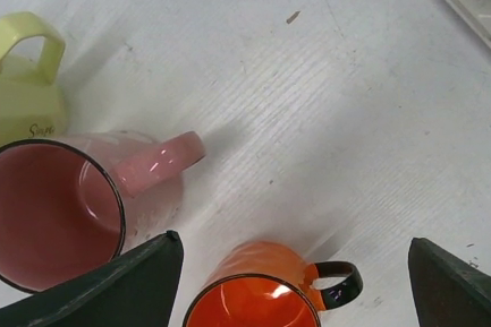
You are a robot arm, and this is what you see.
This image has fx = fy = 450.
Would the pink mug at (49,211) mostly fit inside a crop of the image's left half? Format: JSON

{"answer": "yes"}

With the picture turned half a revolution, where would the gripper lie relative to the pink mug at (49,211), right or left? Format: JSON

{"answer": "left"}

